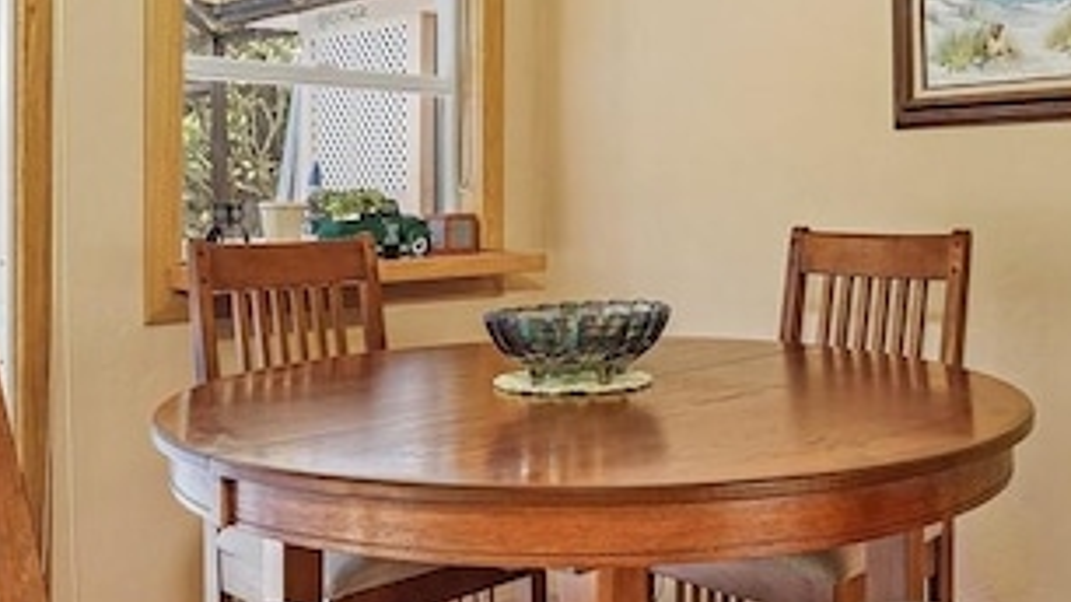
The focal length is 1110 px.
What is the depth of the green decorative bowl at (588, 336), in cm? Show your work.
Edges: (484, 324), (670, 317)
Actual span ≈ 27.2 cm
Span in pixels = sqrt((670 - 484)^2 + (324 - 317)^2) = 186 px
Depth = focal length * actual span / span in pixels = 1110 * 27.2 / 186 = 162.3 cm
